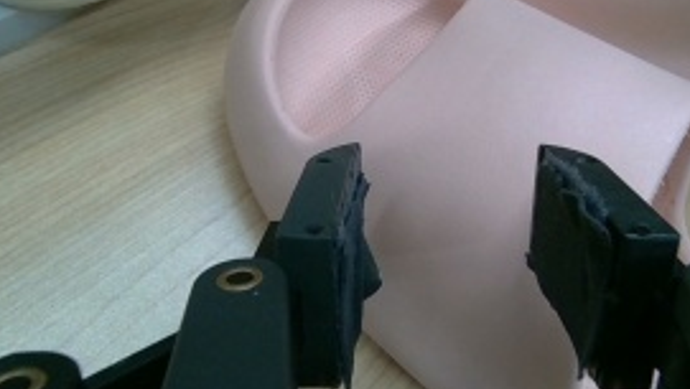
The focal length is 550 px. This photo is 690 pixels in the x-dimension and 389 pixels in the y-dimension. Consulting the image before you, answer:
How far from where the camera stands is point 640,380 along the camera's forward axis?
7.7 centimetres

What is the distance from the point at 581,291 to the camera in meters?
0.081

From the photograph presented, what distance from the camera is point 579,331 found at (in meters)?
0.082

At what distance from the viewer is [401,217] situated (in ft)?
0.454

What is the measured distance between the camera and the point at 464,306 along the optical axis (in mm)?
137

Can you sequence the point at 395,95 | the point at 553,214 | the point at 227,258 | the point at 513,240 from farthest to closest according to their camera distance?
the point at 227,258
the point at 395,95
the point at 513,240
the point at 553,214

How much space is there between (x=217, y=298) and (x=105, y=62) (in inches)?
5.73

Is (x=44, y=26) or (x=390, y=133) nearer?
(x=390, y=133)

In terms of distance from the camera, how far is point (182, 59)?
0.644 feet

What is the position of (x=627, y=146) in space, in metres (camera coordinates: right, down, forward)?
(0.065, -0.011, 0.122)

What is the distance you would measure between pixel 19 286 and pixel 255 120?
0.076 metres

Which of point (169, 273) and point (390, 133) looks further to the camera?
point (169, 273)

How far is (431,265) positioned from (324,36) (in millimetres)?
86

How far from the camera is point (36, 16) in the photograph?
0.598 ft

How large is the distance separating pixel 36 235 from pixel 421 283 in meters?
0.107

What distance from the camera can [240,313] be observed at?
68 mm

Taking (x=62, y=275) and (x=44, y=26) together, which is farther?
(x=44, y=26)

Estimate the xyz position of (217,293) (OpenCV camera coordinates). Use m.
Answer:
(-0.016, 0.012, 0.072)

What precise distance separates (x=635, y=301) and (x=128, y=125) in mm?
157

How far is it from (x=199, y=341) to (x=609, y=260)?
0.053 meters

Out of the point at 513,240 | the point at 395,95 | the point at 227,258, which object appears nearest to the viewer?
the point at 513,240

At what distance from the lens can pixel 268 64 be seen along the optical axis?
15.8cm

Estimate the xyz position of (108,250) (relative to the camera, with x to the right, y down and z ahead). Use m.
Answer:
(-0.067, 0.016, 0.164)
